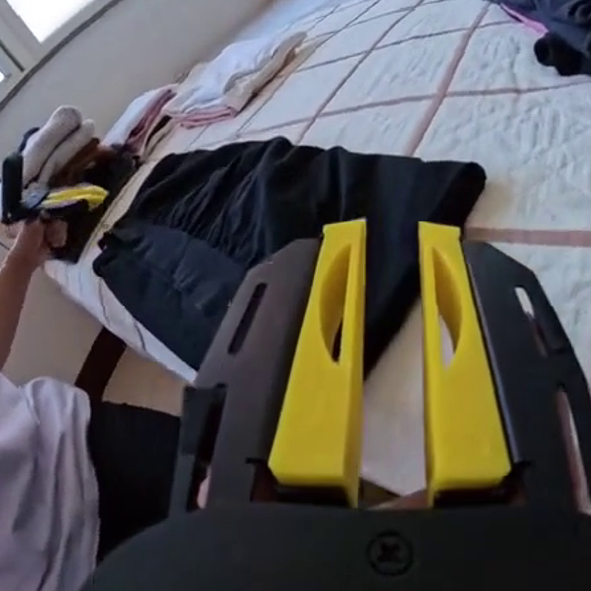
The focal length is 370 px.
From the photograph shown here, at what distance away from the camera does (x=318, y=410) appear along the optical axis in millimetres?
71

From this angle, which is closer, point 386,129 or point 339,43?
point 386,129

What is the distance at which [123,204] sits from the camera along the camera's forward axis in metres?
0.80

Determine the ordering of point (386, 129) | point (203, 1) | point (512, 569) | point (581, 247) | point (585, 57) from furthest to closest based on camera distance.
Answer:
point (203, 1), point (386, 129), point (585, 57), point (581, 247), point (512, 569)

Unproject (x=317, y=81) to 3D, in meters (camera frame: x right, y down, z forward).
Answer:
(0.020, -0.352, 0.560)

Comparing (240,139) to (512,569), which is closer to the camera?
(512,569)

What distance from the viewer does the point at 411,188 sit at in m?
0.26

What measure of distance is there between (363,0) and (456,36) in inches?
22.00

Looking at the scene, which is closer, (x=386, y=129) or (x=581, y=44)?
(x=581, y=44)

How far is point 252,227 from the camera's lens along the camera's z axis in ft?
1.22

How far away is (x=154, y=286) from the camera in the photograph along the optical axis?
47.4cm

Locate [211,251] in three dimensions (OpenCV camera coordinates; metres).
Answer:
(-0.093, -0.047, 0.410)

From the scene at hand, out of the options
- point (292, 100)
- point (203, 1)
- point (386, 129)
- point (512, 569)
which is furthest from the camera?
point (203, 1)

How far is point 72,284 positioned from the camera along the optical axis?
873mm

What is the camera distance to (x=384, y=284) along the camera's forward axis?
239 millimetres

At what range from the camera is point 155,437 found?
0.45 meters

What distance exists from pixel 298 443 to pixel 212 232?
1.258 ft

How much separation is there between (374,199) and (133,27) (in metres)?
1.80

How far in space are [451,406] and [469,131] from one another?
0.30m

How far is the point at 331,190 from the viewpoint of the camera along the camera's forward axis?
0.32m

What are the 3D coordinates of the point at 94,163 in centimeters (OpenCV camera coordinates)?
(-51.3, -30.7, 84.6)

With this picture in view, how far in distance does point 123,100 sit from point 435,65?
152.1 centimetres

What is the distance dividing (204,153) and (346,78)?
24.4 centimetres
